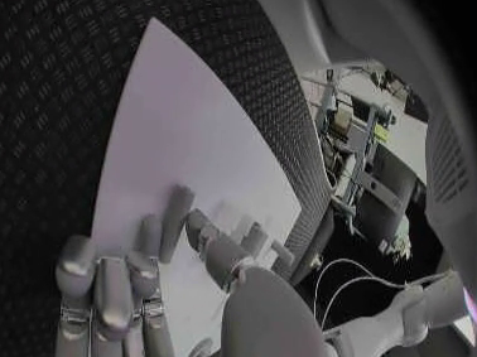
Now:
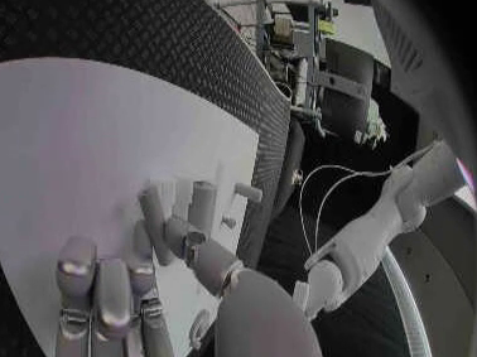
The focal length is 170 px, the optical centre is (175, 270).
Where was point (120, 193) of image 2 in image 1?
[200, 193]
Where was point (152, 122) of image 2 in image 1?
[238, 154]
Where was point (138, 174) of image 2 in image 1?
[216, 187]
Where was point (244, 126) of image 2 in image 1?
[290, 191]
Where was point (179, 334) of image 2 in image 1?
[183, 349]
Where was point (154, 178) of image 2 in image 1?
[224, 198]
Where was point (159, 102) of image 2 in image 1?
[247, 142]
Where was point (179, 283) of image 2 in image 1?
[204, 299]
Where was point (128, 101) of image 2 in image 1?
[230, 128]
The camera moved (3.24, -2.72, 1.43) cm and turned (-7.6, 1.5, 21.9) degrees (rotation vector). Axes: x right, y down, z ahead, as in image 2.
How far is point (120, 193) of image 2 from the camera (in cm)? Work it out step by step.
Match in image 1: (200, 193)
Lens distortion: too large to triangulate
Depth by eye ≈ 11.1 cm
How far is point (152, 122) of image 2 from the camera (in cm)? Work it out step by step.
Match in image 1: (238, 154)
Lens distortion: too large to triangulate
Depth by eye ≈ 10.7 cm
